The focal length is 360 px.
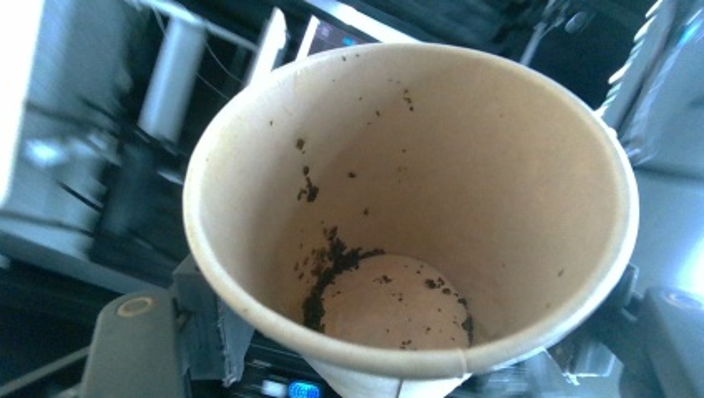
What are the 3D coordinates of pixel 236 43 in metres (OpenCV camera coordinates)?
(-0.559, -0.754, 1.750)

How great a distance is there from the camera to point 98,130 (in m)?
1.789

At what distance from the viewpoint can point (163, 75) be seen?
1.712 m

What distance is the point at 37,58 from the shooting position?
132.9 centimetres

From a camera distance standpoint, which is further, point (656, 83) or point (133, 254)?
point (133, 254)

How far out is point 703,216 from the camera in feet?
4.372

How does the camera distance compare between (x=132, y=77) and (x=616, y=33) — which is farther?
(x=132, y=77)

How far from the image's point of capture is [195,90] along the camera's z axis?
1850 millimetres

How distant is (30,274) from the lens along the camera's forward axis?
1280mm

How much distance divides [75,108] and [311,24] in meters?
1.120

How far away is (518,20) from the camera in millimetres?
1740

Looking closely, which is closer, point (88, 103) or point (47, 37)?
point (47, 37)

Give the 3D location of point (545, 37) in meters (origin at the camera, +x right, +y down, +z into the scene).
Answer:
(0.931, -0.775, 1.720)

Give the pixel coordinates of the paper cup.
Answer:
(415,206)

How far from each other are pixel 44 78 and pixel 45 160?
36.2 centimetres

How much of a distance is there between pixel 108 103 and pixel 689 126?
98.41 inches

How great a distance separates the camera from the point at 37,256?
1.280m

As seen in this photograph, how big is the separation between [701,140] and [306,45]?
1.563 m
